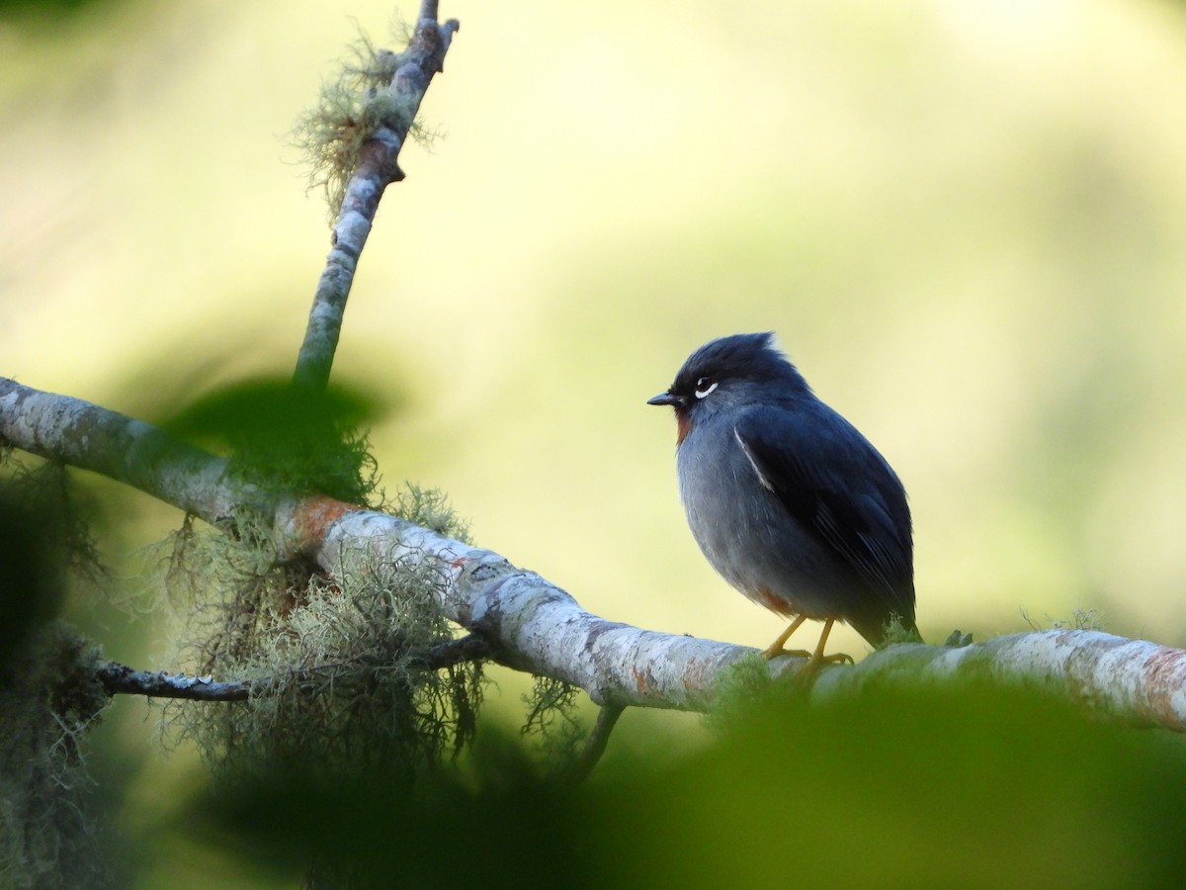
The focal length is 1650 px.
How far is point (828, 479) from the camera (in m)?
0.57
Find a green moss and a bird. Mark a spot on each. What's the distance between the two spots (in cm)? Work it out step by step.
Green moss: pixel (351, 118), depth ≈ 58.4 cm
Bird: pixel (789, 496), depth ≈ 57.0 cm
Difference across the image ≈ 20.3 cm
Depth difference = 58.4 − 57.0 = 1.4 cm
Straight-line distance = √(difference across the image² + depth difference²) = √(20.3² + 1.4²) = 20.3 cm
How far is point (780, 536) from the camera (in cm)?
56.5
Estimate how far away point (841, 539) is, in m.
0.56
